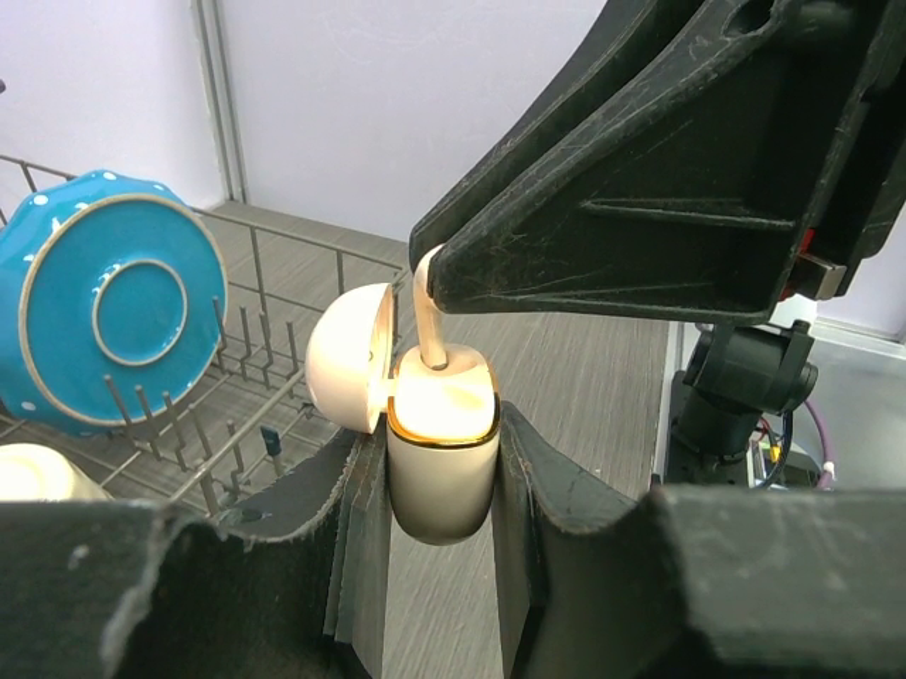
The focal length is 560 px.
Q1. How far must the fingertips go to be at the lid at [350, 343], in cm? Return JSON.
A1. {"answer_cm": 5.6}

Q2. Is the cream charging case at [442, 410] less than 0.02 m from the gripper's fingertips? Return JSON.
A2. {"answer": false}

